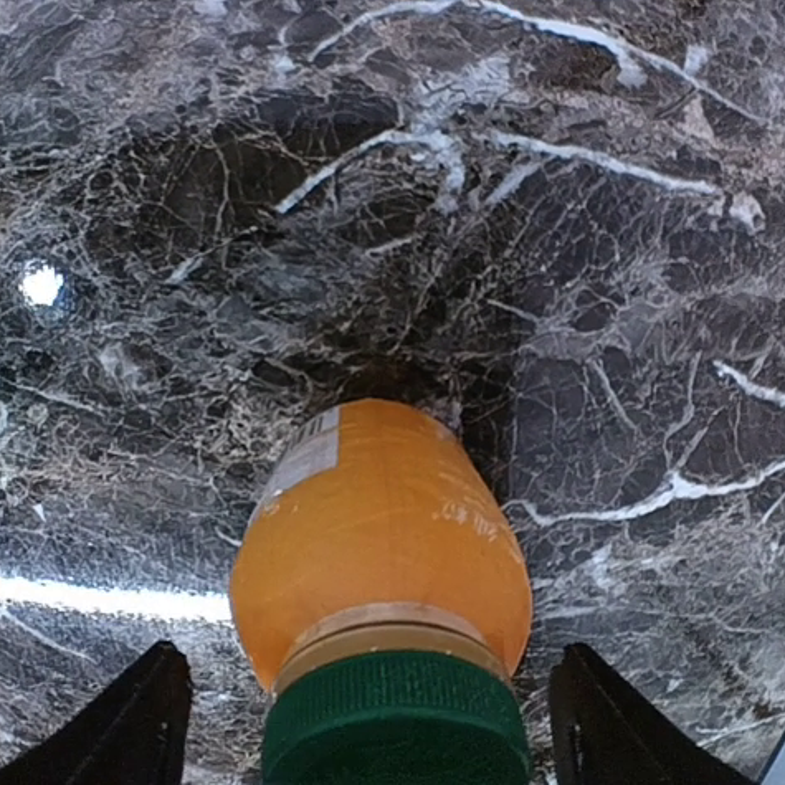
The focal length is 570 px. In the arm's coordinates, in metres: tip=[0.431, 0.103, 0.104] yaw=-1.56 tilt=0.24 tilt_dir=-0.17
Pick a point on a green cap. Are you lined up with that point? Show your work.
Green cap: pixel (394, 718)
Where the gripper would land: (360, 494)
Error right in the picture ~ 0.001 m
Error up in the picture ~ 0.019 m (measured parallel to the ground, though from here the point appears below the landing spot)
Picture right, in the arm's axes = (cos(yaw), sin(yaw)) = (cos(-1.56), sin(-1.56)) = (0.011, -1.000)
Picture up, in the arm's axes = (-sin(yaw), cos(yaw)) = (1.000, 0.011)
Move = error right * picture right + error up * picture up = 0.001 * (0.011, -1.000) + 0.019 * (1.000, 0.011) = (0.019, -0.001) m
New position = tip + move = (0.431, 0.103) + (0.019, -0.001) = (0.450, 0.102) m
Length of the move = sqrt(0.019**2 + (-0.001)**2) = 0.019 m
Lined up (within 0.02 m)? 0.019 < 0.02, so yes
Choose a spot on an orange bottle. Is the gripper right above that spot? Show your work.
Orange bottle: pixel (382, 594)
Where the gripper would land: (360, 494)
Error right in the picture ~ 0.001 m
Error up in the picture ~ 0.021 m (measured parallel to the ground, though from here the point appears below the landing spot)
Picture right, in the arm's axes = (cos(yaw), sin(yaw)) = (cos(-1.56), sin(-1.56)) = (0.011, -1.000)
Picture up, in the arm's axes = (-sin(yaw), cos(yaw)) = (1.000, 0.011)
Move = error right * picture right + error up * picture up = 0.001 * (0.011, -1.000) + 0.021 * (1.000, 0.011) = (0.021, -0.001) m
New position = tip + move = (0.431, 0.103) + (0.021, -0.001) = (0.452, 0.102) m
Length of the move = sqrt(0.021**2 + (-0.001)**2) = 0.021 m
Lined up (within 0.02 m)? 0.021 >= 0.02, so no
